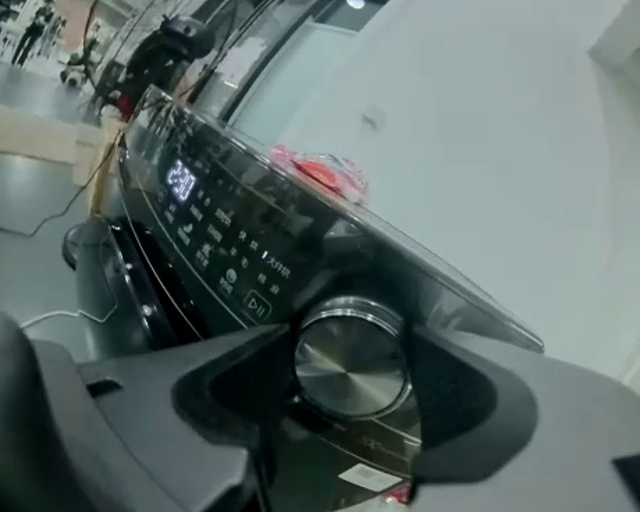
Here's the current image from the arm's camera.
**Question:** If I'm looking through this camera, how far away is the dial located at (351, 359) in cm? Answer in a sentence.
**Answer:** The dial located at (351, 359) appears at a camera distance of 9.2 cm.

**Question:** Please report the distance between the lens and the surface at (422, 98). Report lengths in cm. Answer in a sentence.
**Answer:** Relative to the camera, the surface at (422, 98) sits at a depth of 68.2 cm.

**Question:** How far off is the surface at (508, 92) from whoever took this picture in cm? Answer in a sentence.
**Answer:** The depth of the surface at (508, 92) is 50.8 cm.

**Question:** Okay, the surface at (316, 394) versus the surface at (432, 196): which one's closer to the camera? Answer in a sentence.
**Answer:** The surface at (316, 394) and the surface at (432, 196) differ in depth, and the closer of them is the surface at (316, 394).

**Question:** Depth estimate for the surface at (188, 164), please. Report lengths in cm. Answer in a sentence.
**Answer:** The distance from the camera to the surface at (188, 164) comes out to 13.4 cm.

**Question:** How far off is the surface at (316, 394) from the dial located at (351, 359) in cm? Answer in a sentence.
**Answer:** The real-world distance between the dial located at (351, 359) and the surface at (316, 394) is approximately 2.9 cm.

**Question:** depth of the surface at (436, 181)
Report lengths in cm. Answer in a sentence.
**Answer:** The camera depth at the surface at (436, 181) is 71.1 cm.

